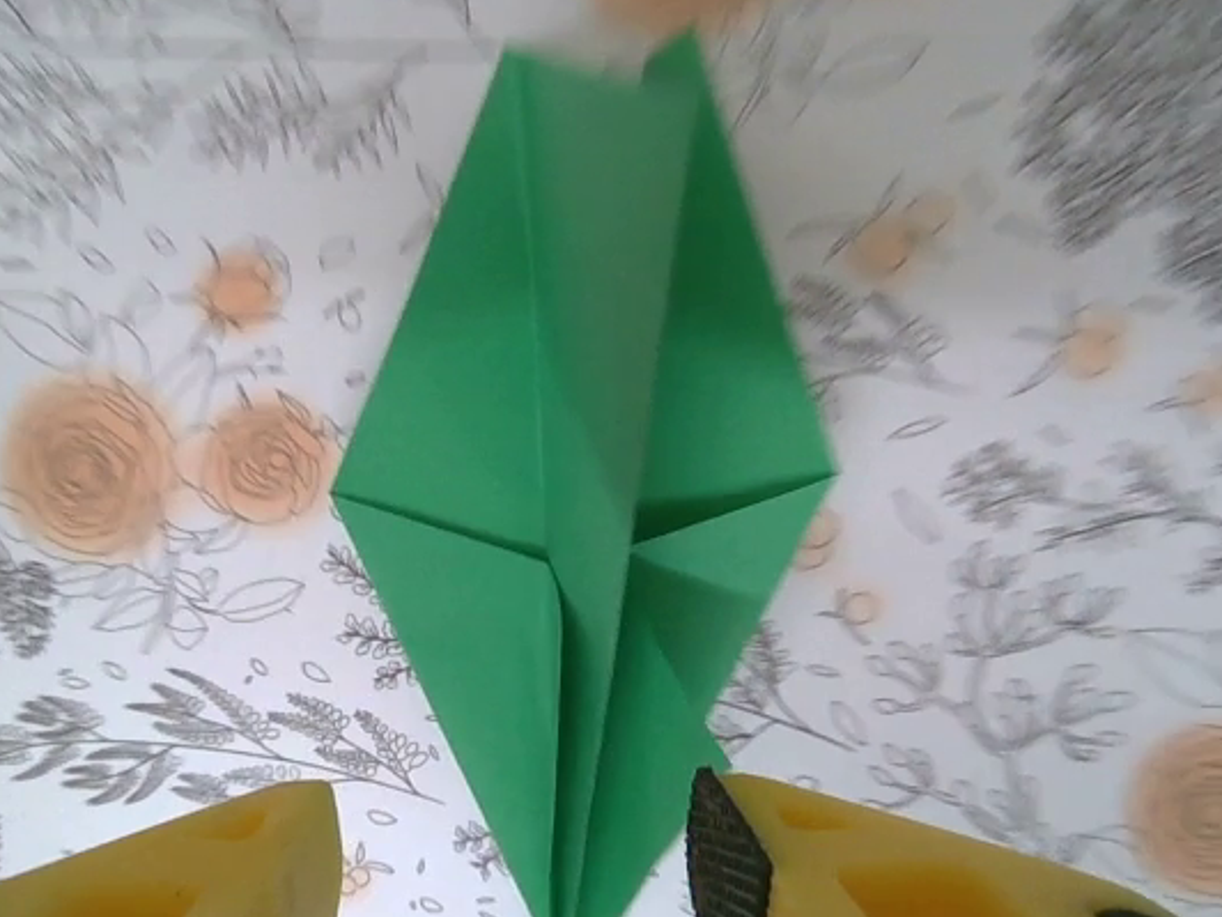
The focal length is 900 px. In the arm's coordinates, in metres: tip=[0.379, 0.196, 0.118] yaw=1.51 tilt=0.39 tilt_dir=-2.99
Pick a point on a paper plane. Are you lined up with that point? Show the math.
Paper plane: at (584, 499)
Spot straight below the gripper: (553, 617)
Offset right in the image ≈ 0.006 m
Offset up in the image ≈ 0.025 m
Image right, in the arm's axes = (cos(yaw), sin(yaw)) = (cos(1.51), sin(1.51)) = (0.061, 0.998)
Image up, in the arm's axes = (-sin(yaw), cos(yaw)) = (-0.998, 0.061)
Move = offset right × image right + offset up × image up = 0.006 × (0.061, 0.998) + 0.025 × (-0.998, 0.061) = (-0.025, 0.008) m
Target = tip + move = (0.379, 0.196) + (-0.025, 0.008) = (0.354, 0.204) m
Length of the move = √((-0.025)² + 0.008²) = 0.026 m
Lined up (within 0.02 m)? 0.026 ≥ 0.02, so no
